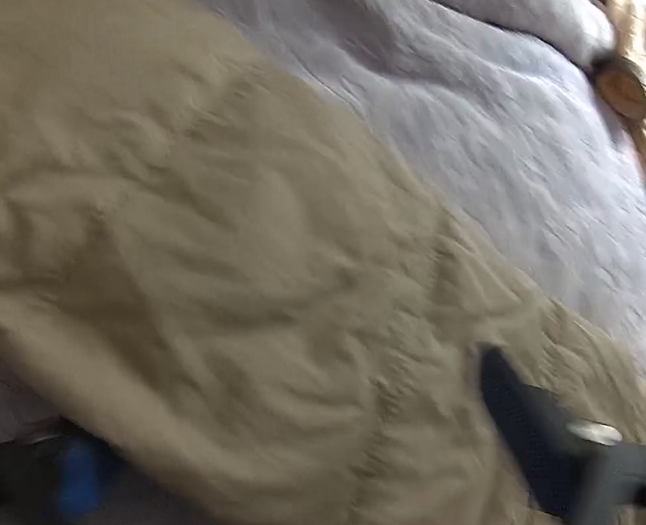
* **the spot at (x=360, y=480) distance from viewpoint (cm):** 10.6
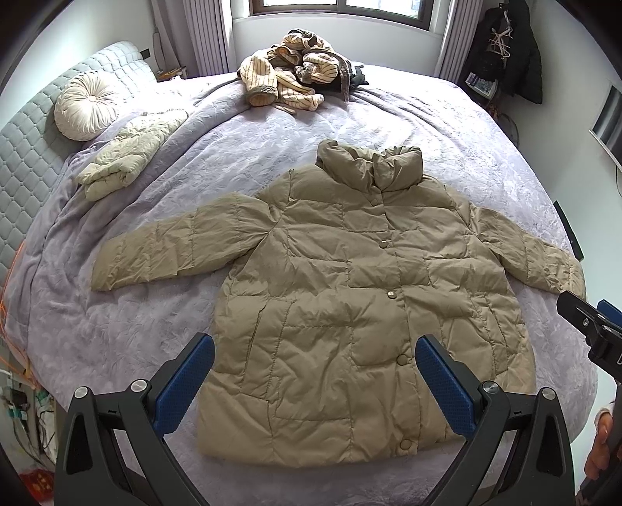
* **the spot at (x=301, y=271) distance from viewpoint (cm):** 38.2
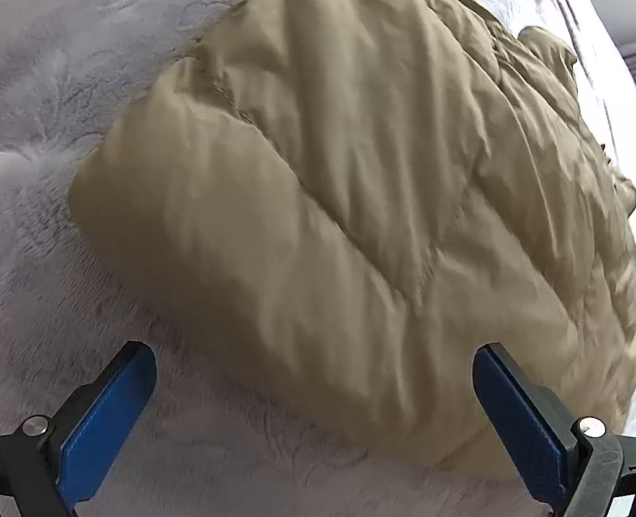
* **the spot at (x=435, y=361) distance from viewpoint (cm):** 13.3
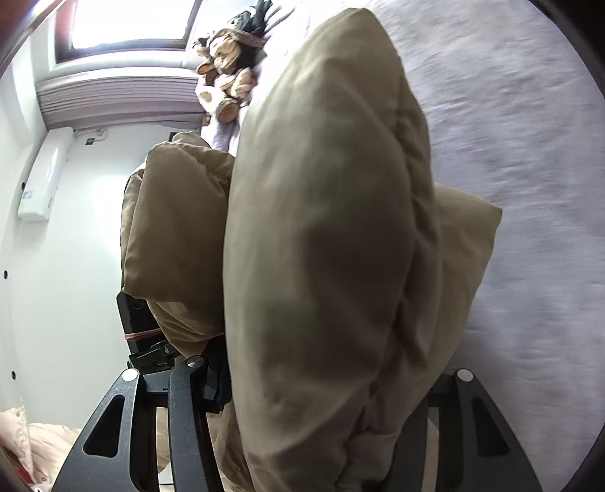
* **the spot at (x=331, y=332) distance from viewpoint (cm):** 5.1
